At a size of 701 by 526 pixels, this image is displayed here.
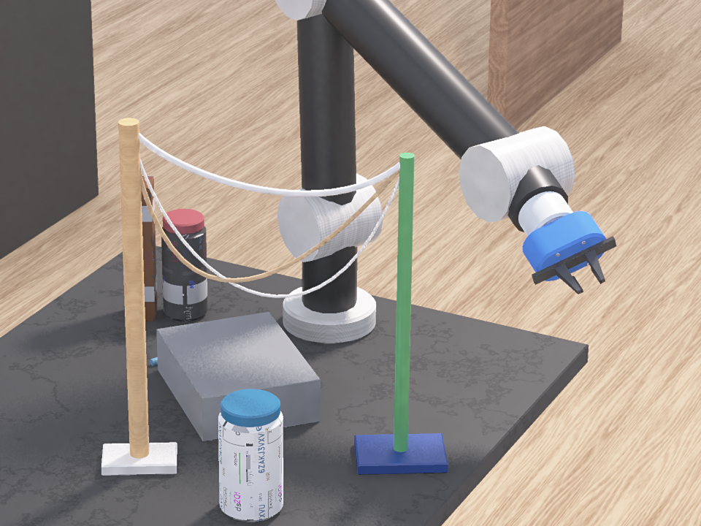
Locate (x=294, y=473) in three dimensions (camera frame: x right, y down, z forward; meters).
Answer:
(-0.068, 0.257, 2.842)

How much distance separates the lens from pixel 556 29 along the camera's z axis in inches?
249.93

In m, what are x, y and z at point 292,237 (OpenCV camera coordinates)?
(-0.078, -0.034, 3.132)

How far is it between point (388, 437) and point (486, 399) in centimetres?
18.4

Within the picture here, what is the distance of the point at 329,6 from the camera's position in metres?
2.967

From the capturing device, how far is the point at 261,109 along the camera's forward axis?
6.350m

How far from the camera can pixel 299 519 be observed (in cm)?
274.6

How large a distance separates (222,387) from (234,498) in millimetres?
224

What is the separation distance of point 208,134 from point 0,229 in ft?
2.996

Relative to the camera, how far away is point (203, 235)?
317.1cm

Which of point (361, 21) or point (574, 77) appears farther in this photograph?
point (574, 77)

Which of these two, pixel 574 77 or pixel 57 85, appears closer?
pixel 57 85

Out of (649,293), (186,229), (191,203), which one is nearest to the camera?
(186,229)

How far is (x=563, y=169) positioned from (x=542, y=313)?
7.839ft

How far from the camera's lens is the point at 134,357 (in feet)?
9.133

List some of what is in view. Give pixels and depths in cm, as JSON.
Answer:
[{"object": "jar", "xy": [250, 455], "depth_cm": 269.5}]

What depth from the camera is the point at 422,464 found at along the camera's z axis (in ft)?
9.313

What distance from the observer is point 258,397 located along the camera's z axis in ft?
8.923
